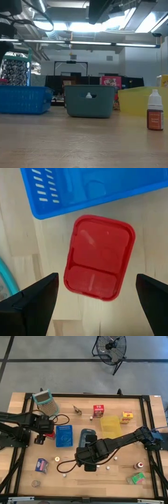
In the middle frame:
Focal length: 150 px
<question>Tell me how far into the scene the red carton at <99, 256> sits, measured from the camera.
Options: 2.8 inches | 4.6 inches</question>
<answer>4.6 inches</answer>
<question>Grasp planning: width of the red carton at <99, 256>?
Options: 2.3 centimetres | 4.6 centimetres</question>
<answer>4.6 centimetres</answer>
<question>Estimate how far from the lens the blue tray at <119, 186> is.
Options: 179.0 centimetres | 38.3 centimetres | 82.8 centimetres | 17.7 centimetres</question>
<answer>17.7 centimetres</answer>
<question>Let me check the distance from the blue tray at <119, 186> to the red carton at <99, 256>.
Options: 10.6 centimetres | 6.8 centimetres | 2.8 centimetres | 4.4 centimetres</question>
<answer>10.6 centimetres</answer>
